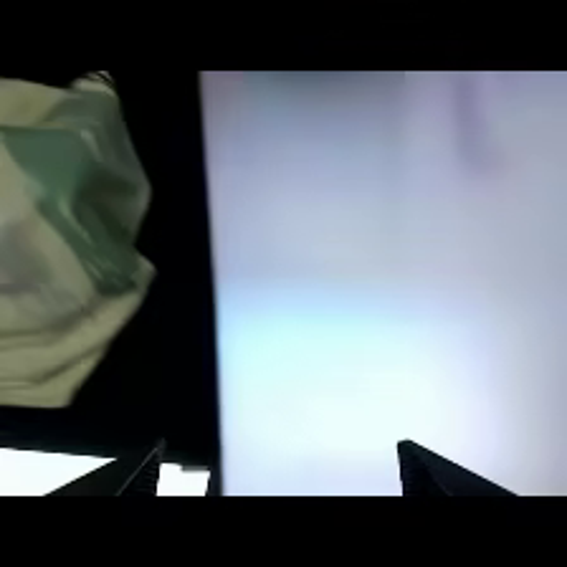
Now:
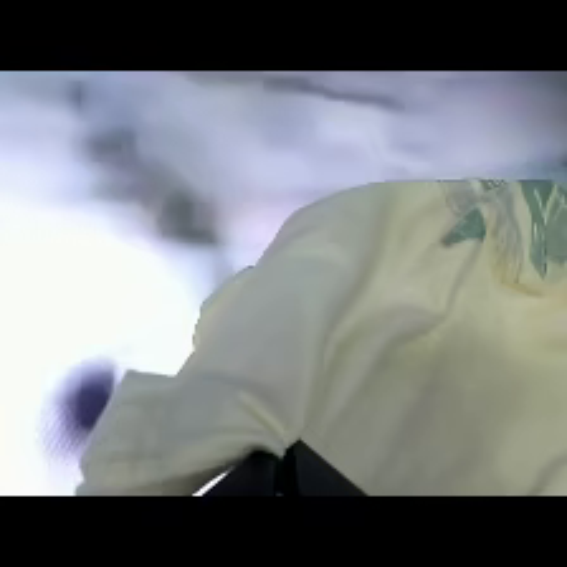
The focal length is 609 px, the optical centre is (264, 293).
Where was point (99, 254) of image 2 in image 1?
[328, 456]
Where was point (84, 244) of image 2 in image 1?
[314, 444]
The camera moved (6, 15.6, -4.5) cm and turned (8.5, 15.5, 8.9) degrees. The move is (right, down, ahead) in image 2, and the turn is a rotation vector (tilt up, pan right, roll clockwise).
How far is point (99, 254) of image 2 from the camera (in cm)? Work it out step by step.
Match in image 1: (328, 456)
Lens distortion: small
Without the rotation = (328, 456) rotated by (-8.5, -15.5, -8.9) degrees = (195, 559)
Shift in y = 559 - 254 = 305 px
Pixels from centre = 559 - 293 = 266 px
Depth = (focal length * move down - pixels from centre * move ahead) / shift = (609 * 15.6 - 266 * (-4.5)) / 305 = (9500.4 - (-1197)) / 305 = 10697.4 / 305 = 35.1 cm
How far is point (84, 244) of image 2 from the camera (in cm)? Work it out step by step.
Match in image 1: (314, 444)
Lens distortion: small
Without the rotation = (314, 444) rotated by (-8.5, -15.5, -8.9) degrees = (178, 549)
Shift in y = 549 - 244 = 305 px
Pixels from centre = 549 - 293 = 256 px
Depth = (focal length * move down - pixels from centre * move ahead) / shift = (609 * 15.6 - 256 * (-4.5)) / 305 = (9500.4 - (-1152)) / 305 = 10652.4 / 305 = 34.9 cm
